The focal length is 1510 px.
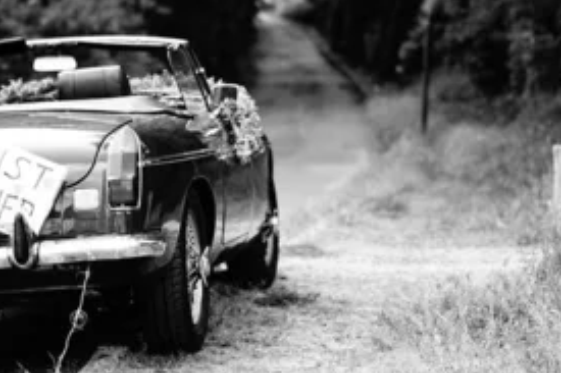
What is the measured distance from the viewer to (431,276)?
11448mm

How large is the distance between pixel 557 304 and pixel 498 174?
14.1 m

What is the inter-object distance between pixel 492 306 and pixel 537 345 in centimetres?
143

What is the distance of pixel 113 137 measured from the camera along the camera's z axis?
667 centimetres

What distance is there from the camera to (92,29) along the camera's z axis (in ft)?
115

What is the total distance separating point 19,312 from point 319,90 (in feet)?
183

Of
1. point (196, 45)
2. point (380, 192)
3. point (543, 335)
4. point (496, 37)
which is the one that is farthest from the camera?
point (196, 45)

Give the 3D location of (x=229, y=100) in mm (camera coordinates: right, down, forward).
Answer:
(-312, -524, 9219)

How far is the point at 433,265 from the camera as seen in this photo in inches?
501

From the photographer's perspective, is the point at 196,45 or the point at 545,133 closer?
the point at 545,133

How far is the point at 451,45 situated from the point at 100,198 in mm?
40689

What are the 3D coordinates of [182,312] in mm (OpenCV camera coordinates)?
(-458, 591, 7064)

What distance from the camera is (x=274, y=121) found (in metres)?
52.6

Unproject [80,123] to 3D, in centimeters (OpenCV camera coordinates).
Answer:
(-92, -29, 691)

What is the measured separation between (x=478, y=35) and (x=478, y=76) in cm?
527

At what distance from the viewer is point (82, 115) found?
7.21 m

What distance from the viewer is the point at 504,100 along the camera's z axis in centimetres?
3389

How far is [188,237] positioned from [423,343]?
1282 mm

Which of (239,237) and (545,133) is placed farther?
(545,133)

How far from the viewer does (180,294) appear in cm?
705

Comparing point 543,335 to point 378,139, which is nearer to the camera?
point 543,335

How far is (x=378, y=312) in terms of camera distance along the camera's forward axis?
28.6 feet

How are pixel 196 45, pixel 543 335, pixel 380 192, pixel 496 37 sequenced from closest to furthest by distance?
pixel 543 335
pixel 380 192
pixel 496 37
pixel 196 45
